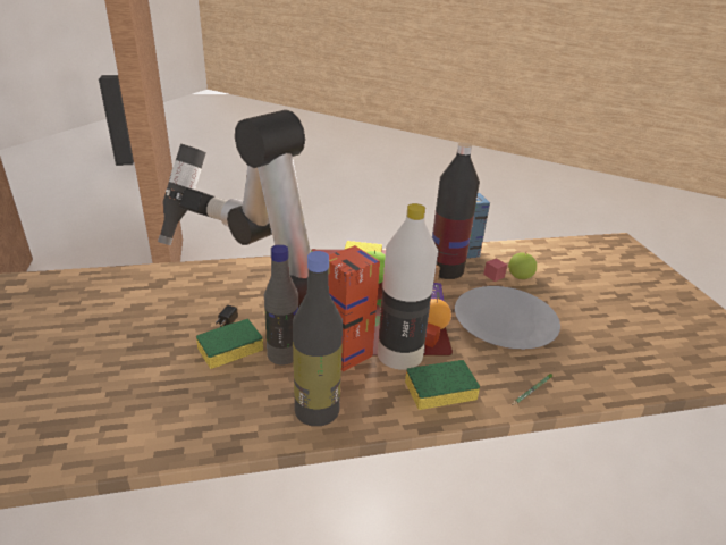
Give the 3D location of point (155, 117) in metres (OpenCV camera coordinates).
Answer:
(-0.829, -0.620, 2.193)

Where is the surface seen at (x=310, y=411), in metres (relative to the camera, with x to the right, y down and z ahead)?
(-0.085, 0.223, 0.878)

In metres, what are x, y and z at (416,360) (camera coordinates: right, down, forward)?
(0.100, 0.164, 1.019)

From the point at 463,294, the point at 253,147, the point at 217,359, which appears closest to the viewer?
the point at 253,147

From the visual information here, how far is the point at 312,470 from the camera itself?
1680mm

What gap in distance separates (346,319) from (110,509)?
1077 millimetres

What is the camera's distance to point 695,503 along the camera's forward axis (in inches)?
64.90

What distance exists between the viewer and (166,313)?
1127mm

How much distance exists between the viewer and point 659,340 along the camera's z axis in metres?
1.136

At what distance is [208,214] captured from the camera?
4.023ft

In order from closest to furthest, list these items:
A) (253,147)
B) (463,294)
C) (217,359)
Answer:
(253,147) < (217,359) < (463,294)

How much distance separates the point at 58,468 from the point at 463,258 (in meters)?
0.885

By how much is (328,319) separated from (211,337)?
1.069 ft

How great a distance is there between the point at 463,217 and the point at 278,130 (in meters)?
0.472

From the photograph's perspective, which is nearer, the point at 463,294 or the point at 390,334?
the point at 390,334

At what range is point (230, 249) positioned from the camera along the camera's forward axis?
2.776 m

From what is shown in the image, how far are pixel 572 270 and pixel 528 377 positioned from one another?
0.443 meters

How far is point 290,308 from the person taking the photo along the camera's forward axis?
3.132 feet

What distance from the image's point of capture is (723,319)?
1.209 meters

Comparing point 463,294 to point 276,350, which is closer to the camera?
point 276,350

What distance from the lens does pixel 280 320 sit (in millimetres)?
960

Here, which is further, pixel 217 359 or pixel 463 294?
pixel 463 294

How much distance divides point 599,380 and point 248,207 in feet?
2.480
